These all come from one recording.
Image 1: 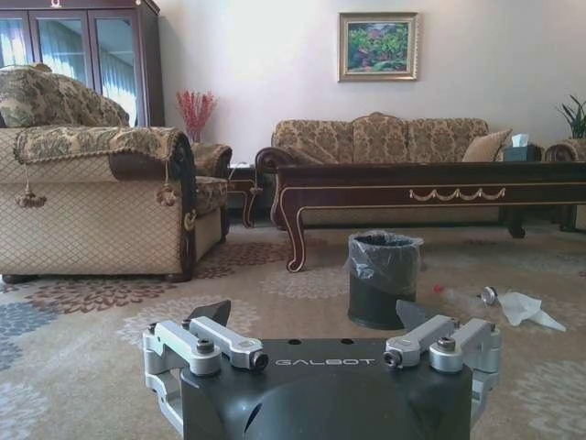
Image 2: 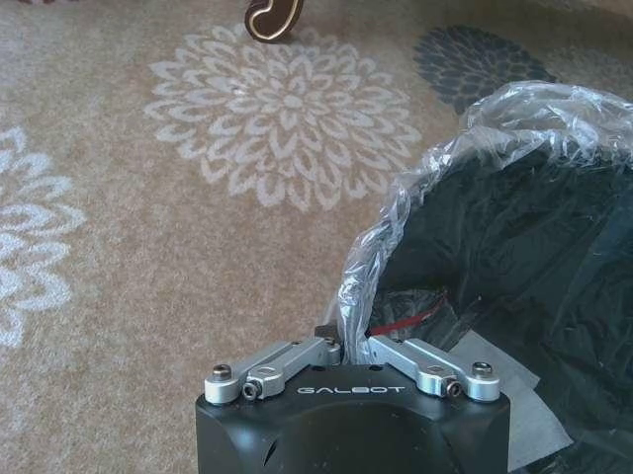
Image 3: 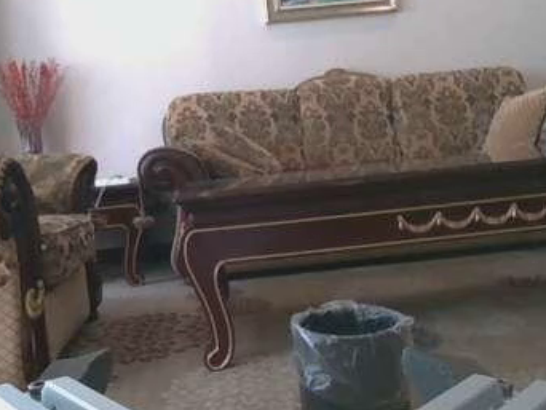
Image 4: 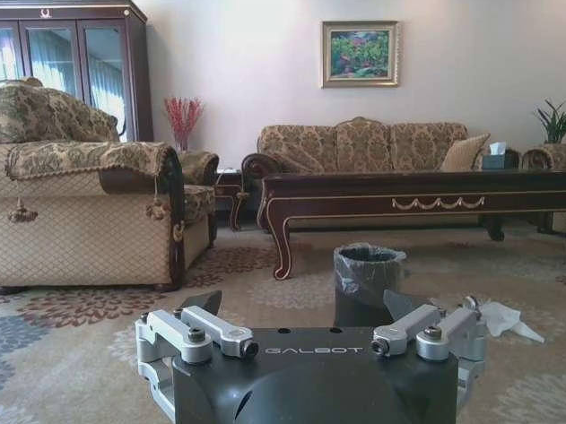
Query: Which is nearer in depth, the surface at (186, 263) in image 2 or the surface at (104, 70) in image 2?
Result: Of the surface at (186, 263) in image 2 and the surface at (104, 70) in image 2, nearest the camera position is the surface at (186, 263) in image 2.
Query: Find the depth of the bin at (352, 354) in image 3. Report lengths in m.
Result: Seen from the camera, the bin at (352, 354) in image 3 lies at a depth of 1.15 m.
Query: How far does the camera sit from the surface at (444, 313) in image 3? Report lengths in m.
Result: The picture puts the surface at (444, 313) in image 3 at a depth of 2.15 m.
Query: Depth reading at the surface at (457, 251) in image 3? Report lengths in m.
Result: The picture puts the surface at (457, 251) in image 3 at a depth of 2.91 m.
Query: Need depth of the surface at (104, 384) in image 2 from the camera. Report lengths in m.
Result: Looking through the camera, the surface at (104, 384) in image 2 is about 0.38 m away.
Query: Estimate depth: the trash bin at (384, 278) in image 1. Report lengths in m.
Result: Seen from the camera, the trash bin at (384, 278) in image 1 lies at a depth of 1.08 m.
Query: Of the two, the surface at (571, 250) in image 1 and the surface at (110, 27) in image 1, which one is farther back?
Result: Between the surface at (571, 250) in image 1 and the surface at (110, 27) in image 1, the one lying at greater depth is the surface at (110, 27) in image 1.
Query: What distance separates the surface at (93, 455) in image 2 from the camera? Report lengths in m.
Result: From where the picture was taken, the surface at (93, 455) in image 2 is about 0.35 m away.
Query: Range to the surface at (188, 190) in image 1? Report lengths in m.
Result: Along the camera's viewing axis, the surface at (188, 190) in image 1 is 1.60 m out.
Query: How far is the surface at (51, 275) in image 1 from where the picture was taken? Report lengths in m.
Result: From where the picture was taken, the surface at (51, 275) in image 1 is about 1.70 m away.
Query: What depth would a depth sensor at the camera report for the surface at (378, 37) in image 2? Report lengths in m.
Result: The depth of the surface at (378, 37) in image 2 is 0.81 m.
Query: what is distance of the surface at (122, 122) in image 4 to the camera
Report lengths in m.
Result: From where the picture was taken, the surface at (122, 122) in image 4 is about 3.33 m away.
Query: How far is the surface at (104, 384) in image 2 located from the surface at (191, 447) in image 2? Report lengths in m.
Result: Measured in 3D, the distance from the surface at (104, 384) in image 2 to the surface at (191, 447) in image 2 is 0.11 m.
